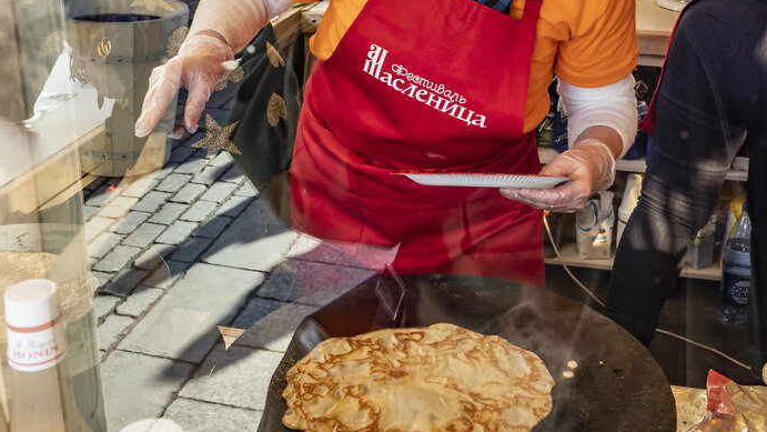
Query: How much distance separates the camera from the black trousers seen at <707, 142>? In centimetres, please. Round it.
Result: approx. 153 centimetres
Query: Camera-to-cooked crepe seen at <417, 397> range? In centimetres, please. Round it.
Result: approx. 113 centimetres
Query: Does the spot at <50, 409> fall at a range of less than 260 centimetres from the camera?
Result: yes
